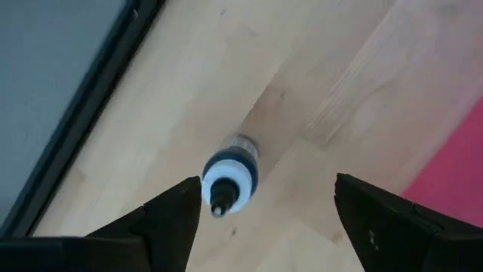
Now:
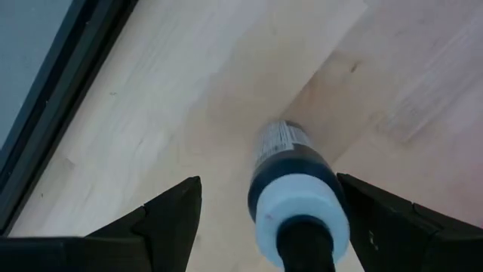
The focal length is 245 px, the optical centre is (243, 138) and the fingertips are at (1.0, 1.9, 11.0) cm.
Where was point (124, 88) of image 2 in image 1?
[124, 116]
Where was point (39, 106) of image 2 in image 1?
[65, 132]
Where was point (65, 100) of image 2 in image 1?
[83, 127]
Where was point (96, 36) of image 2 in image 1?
[106, 83]
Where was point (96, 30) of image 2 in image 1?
[106, 79]
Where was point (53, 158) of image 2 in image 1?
[71, 172]
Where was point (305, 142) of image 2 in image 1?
[250, 148]
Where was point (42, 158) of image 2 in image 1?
[62, 173]
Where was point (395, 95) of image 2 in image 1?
[312, 113]
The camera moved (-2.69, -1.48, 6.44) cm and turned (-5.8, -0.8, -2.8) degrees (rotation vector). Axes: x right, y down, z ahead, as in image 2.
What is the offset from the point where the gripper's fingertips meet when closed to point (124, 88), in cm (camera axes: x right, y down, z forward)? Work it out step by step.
Match in image 1: (124, 116)
Lens distortion: small
With the camera's turn undone = (124, 116) rotated by (5.8, 0.8, 2.8) degrees = (128, 85)
Parallax in x = 128 - 124 = 4 px, too small to triangulate
Estimated depth ~ 16.9 cm
Right of the camera = (x - centre x) * depth / focal length = (124 - 243) * 16.9 / 245 = -8.2 cm
Down from the camera = (y - centre y) * depth / focal length = (88 - 138) * 16.9 / 245 = -3.4 cm
From the fingertips = (right, down, depth) - fingertips = (-8.2, -3.4, 16.9) - (1.0, 1.9, 11.0) = (-9.2, -5.3, 5.9) cm
Is that point where the fingertips would close? no
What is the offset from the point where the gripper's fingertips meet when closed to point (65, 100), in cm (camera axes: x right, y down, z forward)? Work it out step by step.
Match in image 1: (83, 127)
Lens distortion: small
With the camera's turn undone = (83, 127) rotated by (5.8, 0.8, 2.8) degrees = (87, 94)
Parallax in x = 87 - 65 = 22 px
Pixels from centre = 87 - 243 = -156 px
Depth = (focal length * move right - pixels from centre * move ahead) / parallax = (245 * (-2.69) - (-156) * 6.44) / 22 = (-659.05 - (-1004.64)) / 22 = 345.59 / 22 = 15.7 cm
Right of the camera = (x - centre x) * depth / focal length = (65 - 243) * 15.7 / 245 = -11.4 cm
Down from the camera = (y - centre y) * depth / focal length = (100 - 138) * 15.7 / 245 = -2.4 cm
From the fingertips = (right, down, depth) - fingertips = (-11.4, -2.4, 15.7) - (1.0, 1.9, 11.0) = (-12.4, -4.3, 4.7) cm
Is that point where the fingertips would close? no
